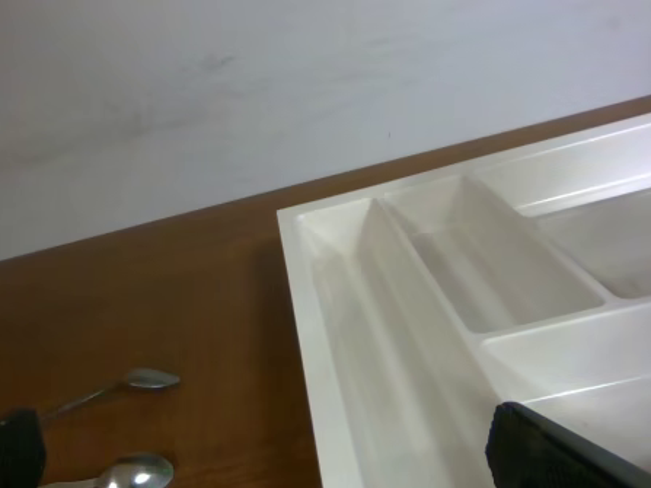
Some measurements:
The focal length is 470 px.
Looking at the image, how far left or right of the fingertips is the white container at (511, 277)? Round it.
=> Right 18 cm.
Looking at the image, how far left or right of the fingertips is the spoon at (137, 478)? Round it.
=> Left 8 cm.
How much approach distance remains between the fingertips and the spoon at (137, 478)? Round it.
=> 12 cm.
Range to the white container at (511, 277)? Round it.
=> 35 cm.
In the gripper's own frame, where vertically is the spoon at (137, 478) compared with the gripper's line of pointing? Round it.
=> Down 17 cm.
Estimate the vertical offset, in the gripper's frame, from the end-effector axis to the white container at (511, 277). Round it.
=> Down 9 cm.
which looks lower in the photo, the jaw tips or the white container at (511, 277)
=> The jaw tips.
